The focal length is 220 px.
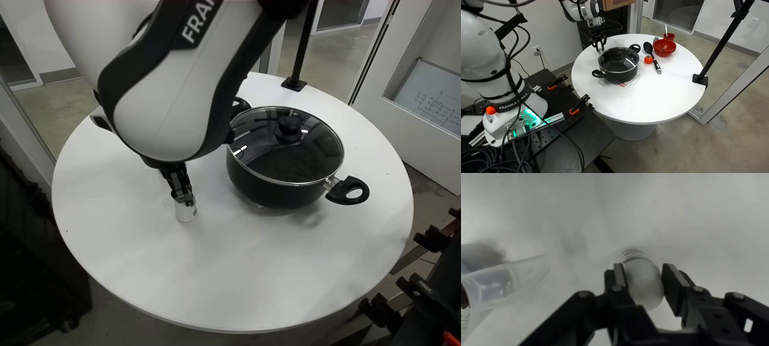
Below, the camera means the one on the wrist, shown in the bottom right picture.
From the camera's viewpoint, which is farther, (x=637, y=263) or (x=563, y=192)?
(x=563, y=192)

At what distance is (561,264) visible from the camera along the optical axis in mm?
226

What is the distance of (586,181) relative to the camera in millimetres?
214

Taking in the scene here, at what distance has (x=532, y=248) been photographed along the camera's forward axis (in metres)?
0.22

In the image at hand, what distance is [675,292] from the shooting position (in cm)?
14.5

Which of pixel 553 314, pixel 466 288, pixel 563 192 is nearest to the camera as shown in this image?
pixel 553 314

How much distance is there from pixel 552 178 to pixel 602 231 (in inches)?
2.77

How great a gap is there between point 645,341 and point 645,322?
12 mm

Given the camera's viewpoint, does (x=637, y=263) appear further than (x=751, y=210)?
No

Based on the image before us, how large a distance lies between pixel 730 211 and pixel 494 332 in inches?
10.71

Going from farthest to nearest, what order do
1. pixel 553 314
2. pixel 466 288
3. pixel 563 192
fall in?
1. pixel 563 192
2. pixel 466 288
3. pixel 553 314

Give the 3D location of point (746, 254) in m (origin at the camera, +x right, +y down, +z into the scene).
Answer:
(0.129, -0.005, 0.229)

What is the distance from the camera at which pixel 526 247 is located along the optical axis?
0.731 ft

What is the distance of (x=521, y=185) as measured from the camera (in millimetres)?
213

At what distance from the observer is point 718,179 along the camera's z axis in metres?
0.22

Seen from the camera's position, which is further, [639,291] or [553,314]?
[639,291]

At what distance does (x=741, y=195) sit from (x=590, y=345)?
0.702ft

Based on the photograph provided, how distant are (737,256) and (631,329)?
181 mm

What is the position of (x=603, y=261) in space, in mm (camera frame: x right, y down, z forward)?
(-11, 2, 227)

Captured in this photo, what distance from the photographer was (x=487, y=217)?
0.22 metres

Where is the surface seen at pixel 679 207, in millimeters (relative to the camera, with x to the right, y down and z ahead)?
(63, -51, 220)

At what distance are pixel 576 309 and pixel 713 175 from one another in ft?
0.61

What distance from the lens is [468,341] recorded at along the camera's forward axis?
9.39 inches
